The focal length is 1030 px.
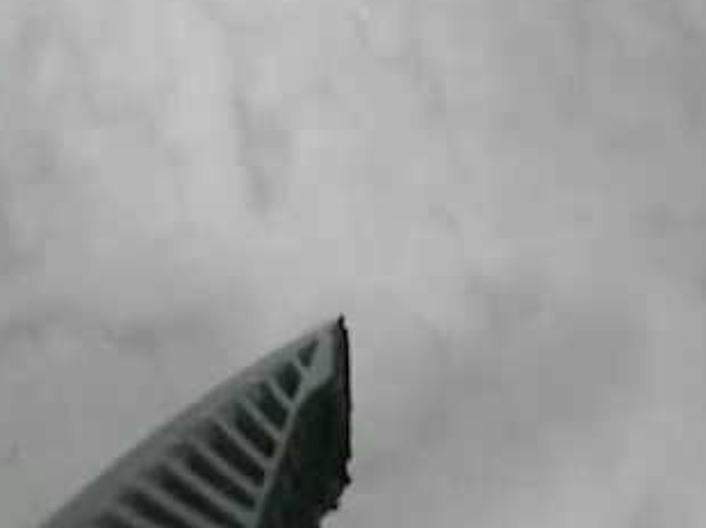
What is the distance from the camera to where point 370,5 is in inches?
6.00

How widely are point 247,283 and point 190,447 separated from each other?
0.053 metres

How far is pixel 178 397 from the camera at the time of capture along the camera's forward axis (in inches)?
6.25

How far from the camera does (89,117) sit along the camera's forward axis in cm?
16.3

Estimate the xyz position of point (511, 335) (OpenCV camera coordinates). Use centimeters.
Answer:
(2.2, 1.0, 14.7)

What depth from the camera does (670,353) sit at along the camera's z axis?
14.2 centimetres

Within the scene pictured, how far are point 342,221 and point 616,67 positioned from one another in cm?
4.5

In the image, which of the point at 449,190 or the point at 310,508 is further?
the point at 449,190

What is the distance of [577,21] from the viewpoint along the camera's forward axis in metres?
0.145

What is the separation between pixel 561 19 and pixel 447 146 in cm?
2.5

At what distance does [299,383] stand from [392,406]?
0.118 ft

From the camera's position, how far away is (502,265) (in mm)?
148

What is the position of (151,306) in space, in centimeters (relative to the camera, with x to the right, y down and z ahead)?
(-3.1, 0.6, 16.0)

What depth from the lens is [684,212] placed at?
0.466ft

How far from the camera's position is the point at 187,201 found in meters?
0.159

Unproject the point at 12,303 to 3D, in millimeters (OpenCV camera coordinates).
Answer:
(-53, 6, 166)

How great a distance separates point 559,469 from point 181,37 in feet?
0.280

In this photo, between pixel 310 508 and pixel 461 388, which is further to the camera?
pixel 461 388

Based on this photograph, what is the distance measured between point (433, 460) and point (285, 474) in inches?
1.88

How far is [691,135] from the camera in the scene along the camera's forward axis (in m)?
0.142

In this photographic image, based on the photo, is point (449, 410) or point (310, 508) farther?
point (449, 410)
